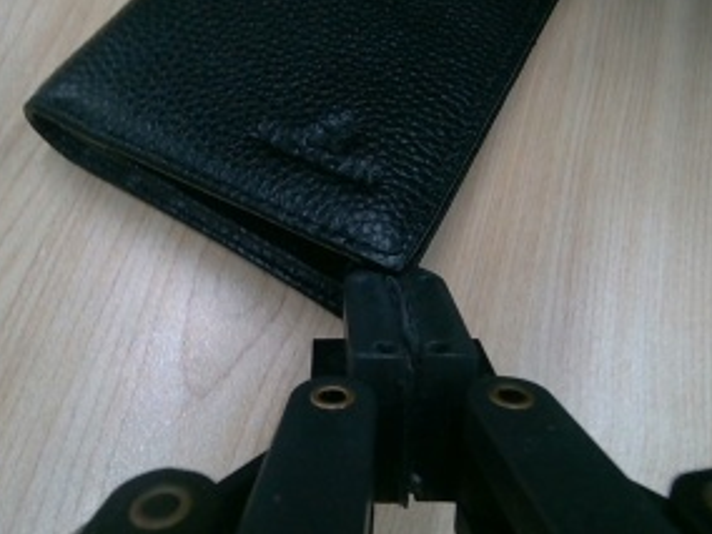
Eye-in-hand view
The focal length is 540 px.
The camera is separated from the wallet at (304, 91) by 13 cm.
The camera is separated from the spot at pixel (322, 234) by 11 cm.
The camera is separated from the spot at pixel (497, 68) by 14 cm.
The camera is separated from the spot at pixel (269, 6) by 14 cm.
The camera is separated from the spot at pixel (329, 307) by 13 cm.
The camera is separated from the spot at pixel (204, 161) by 12 cm.
